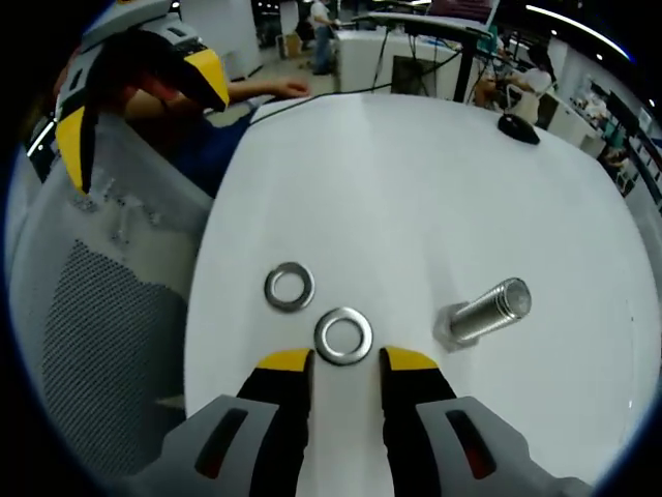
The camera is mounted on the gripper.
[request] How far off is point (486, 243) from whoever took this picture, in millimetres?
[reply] 155
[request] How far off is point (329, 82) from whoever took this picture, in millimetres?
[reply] 2428
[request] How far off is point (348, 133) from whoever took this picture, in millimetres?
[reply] 239
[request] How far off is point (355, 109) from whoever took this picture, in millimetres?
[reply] 276
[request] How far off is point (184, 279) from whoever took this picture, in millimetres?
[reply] 165
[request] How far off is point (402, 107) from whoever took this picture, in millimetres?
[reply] 280
